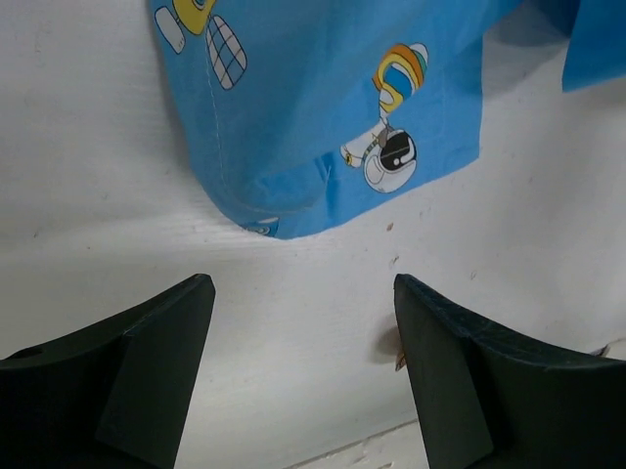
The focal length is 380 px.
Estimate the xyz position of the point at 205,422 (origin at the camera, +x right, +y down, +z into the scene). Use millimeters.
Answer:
(-68, 113, 235)

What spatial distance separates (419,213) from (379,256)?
37mm

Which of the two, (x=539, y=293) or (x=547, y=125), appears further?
(x=539, y=293)

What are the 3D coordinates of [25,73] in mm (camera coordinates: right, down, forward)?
(-96, -55, 125)

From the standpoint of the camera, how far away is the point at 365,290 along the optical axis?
9.87 inches

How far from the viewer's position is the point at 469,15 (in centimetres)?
17.1

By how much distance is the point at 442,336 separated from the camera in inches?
3.68

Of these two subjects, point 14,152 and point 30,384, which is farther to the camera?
point 14,152

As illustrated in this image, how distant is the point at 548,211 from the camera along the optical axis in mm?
311

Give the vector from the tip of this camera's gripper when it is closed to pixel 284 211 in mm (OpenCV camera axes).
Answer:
(-7, -28, 3)

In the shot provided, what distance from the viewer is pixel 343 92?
117mm

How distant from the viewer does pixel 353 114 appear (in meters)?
0.131

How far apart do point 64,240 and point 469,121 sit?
0.717ft

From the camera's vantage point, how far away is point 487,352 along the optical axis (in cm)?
7.2

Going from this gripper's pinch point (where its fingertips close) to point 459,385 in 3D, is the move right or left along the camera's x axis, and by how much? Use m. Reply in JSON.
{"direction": "right", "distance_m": 0.037}

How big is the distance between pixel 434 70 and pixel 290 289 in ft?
0.455

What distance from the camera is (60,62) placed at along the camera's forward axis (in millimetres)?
128

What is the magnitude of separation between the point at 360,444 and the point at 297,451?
0.066 metres

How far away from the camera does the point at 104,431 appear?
0.075m

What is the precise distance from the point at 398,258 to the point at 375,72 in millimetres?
144

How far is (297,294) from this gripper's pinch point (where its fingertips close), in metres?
0.077

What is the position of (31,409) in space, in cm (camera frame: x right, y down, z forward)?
(-4.3, 2.6, 5.7)

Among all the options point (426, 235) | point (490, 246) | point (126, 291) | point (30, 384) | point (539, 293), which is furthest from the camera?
point (539, 293)

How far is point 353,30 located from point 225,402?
217mm

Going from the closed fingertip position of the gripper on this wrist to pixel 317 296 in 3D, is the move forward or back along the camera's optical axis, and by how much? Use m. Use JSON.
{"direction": "forward", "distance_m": 0.083}

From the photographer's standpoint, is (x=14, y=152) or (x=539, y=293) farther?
(x=539, y=293)

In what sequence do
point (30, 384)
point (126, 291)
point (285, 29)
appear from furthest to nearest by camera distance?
point (126, 291), point (285, 29), point (30, 384)
